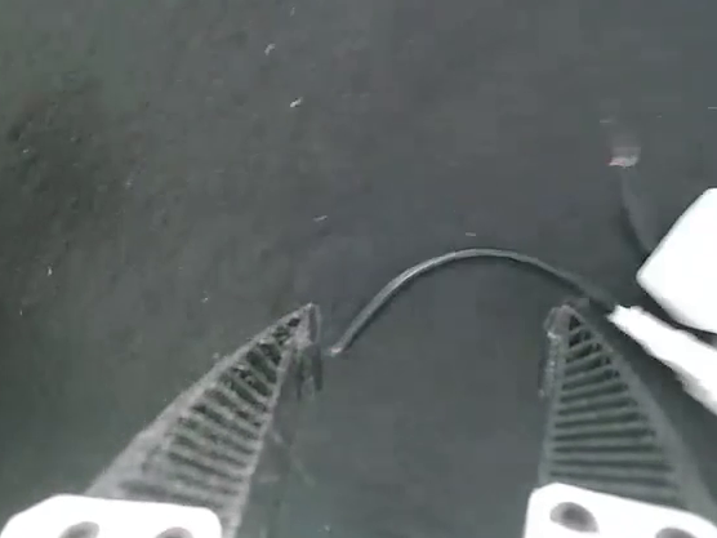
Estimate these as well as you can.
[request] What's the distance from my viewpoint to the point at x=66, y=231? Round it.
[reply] 0.22 m from the camera.
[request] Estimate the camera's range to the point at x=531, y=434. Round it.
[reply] Maybe 0.24 m.
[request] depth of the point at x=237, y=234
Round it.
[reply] Estimated at 0.23 m.
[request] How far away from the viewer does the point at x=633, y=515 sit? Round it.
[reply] It's 0.08 m away.
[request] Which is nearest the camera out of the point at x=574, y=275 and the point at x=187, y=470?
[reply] The nearer one is the point at x=187, y=470.
